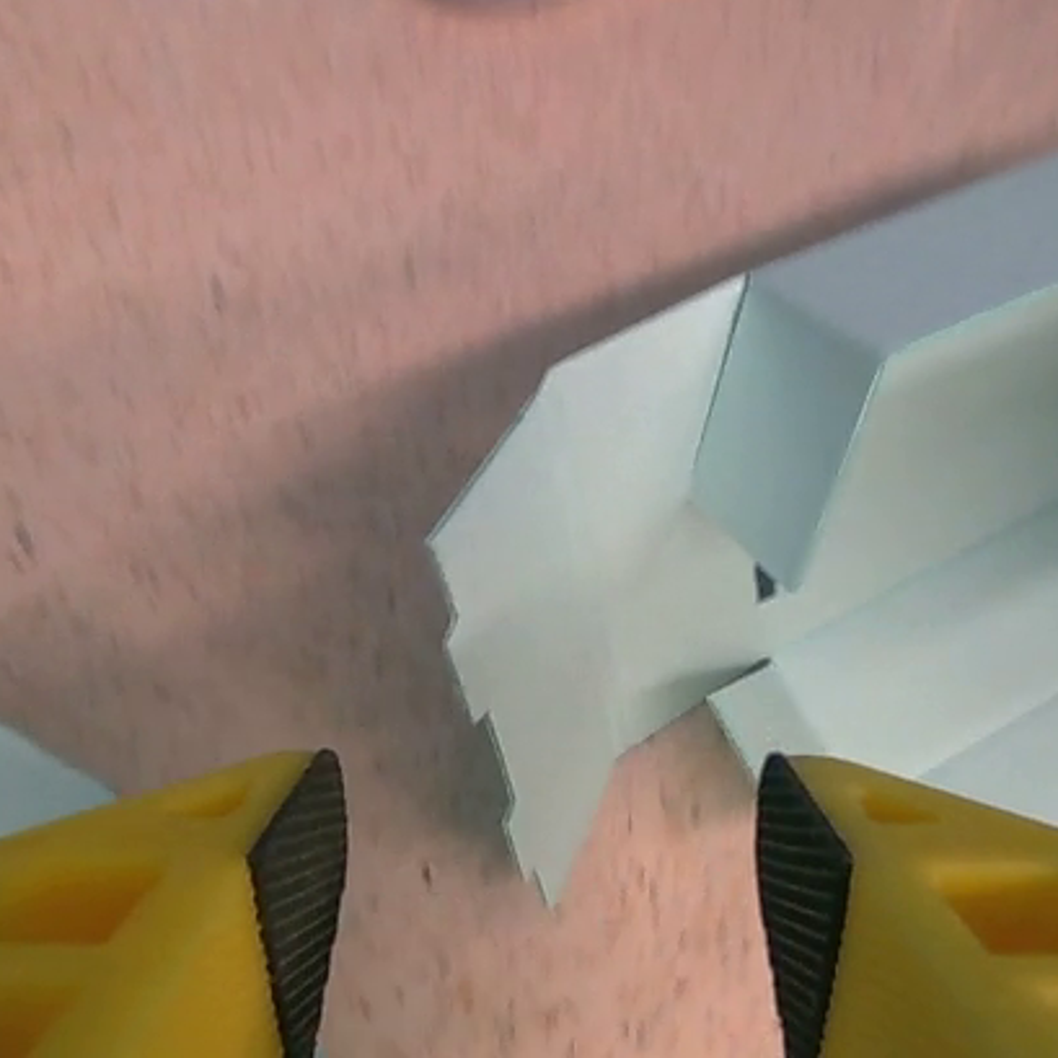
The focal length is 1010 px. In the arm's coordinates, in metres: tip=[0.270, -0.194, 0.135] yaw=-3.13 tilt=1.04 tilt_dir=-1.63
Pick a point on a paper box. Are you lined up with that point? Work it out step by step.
Paper box: pixel (940, 461)
Spot straight below the gripper: (473, 945)
Gap right in the picture ≈ 0.107 m
Gap up in the picture ≈ 0.105 m
Picture right, in the arm's axes = (cos(yaw), sin(yaw)) = (cos(-3.13), sin(-3.13)) = (-1.000, -0.012)
Picture up, in the arm's axes = (-sin(yaw), cos(yaw)) = (0.012, -1.000)
Move = gap right × picture right + gap up × picture up = 0.107 × (-1.000, -0.012) + 0.105 × (0.012, -1.000) = (-0.106, -0.106) m
Goal = tip + move = (0.270, -0.194) + (-0.106, -0.106) = (0.164, -0.300) m
Distance to move = √((-0.106)² + (-0.106)²) = 0.150 m
Lined up (within 0.02 m)? 0.150 ≥ 0.02, so no
